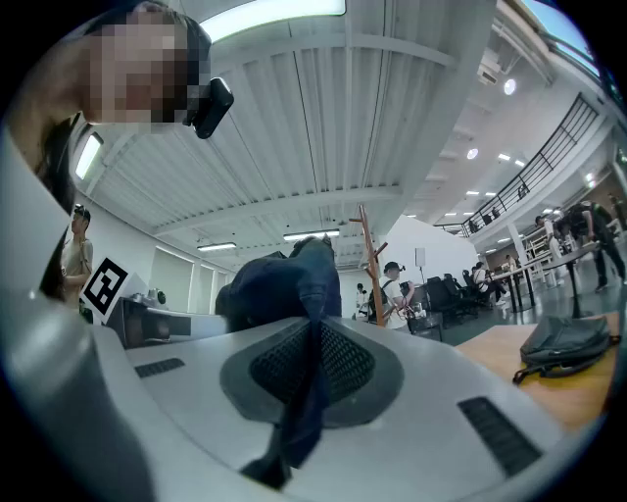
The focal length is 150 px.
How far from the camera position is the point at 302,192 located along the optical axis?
2.442 m

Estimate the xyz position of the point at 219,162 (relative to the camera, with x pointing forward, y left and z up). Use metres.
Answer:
(1.672, 1.309, 1.175)

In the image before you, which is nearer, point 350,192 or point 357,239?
point 350,192

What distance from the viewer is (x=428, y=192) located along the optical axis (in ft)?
11.744

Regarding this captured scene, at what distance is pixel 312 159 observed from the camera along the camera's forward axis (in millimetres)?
1821

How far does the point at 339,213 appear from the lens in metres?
3.069

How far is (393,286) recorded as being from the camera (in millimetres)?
1744

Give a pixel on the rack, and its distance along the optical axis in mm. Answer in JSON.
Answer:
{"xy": [372, 266], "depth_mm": 698}

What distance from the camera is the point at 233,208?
260.5cm

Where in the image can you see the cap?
(279, 289)

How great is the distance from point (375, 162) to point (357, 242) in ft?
8.439

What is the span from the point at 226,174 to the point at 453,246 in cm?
583.7

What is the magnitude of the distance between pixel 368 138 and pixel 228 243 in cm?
358.5

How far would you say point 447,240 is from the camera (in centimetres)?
362.8

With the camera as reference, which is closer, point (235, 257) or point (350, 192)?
point (350, 192)

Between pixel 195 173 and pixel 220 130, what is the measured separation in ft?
2.911

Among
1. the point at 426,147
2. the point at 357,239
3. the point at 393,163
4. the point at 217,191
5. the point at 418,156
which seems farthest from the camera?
the point at 357,239

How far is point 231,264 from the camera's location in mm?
5382

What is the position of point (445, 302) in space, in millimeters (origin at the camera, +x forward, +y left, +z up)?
(2762, -3142, -1328)
